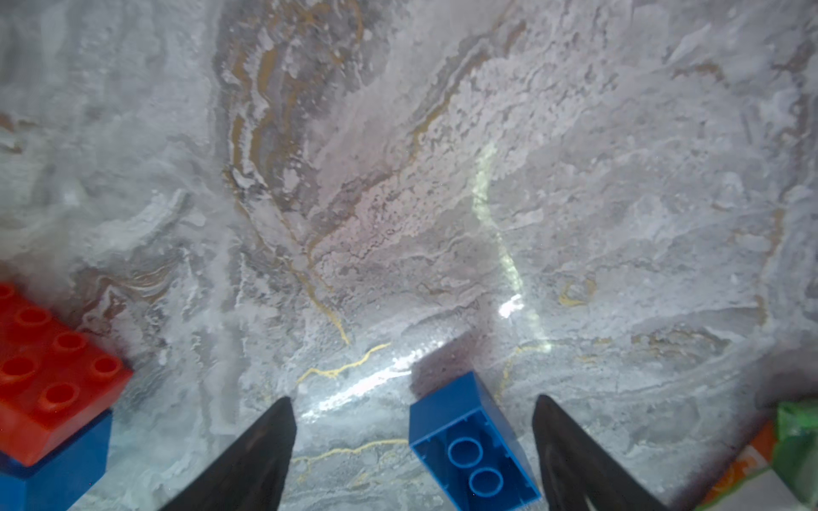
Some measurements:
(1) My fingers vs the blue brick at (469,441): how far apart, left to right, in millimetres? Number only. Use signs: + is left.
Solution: -25
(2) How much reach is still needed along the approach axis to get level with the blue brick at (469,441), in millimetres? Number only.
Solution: 9
